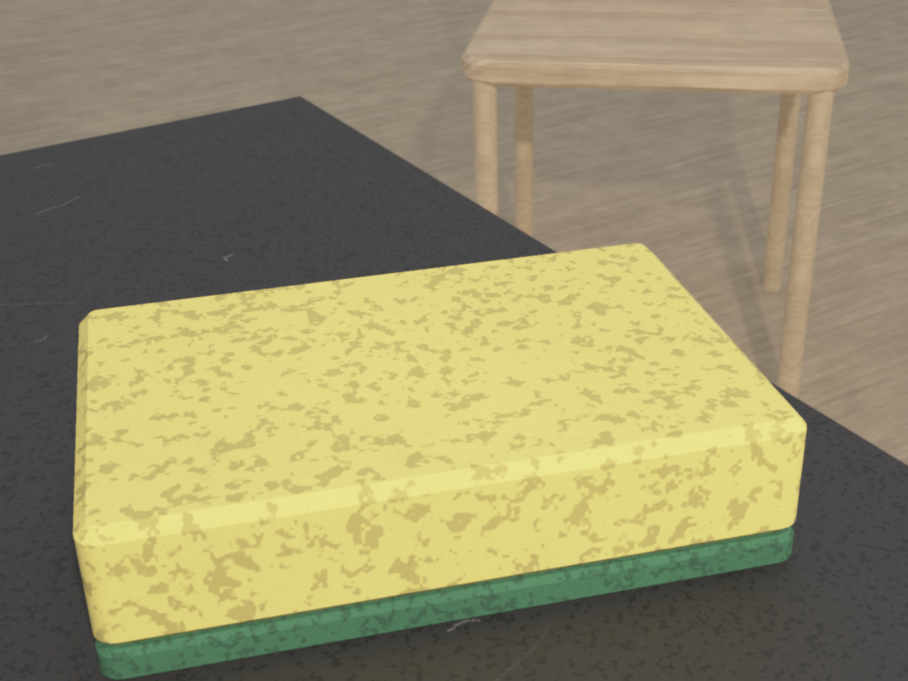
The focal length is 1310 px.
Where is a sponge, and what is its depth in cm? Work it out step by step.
Pixel: (414, 455)
Edges: (74, 501), (766, 378)
Size in pixels = √((766 - 74)² + (501 - 378)²) = 703 px
True size ≈ 11.1 cm
Distance = focal length × true size / size in pixels = 1310 × 11.1 / 703 = 20.7 cm
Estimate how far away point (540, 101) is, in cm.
280.9
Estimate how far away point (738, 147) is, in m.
2.536
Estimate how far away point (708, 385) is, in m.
0.215
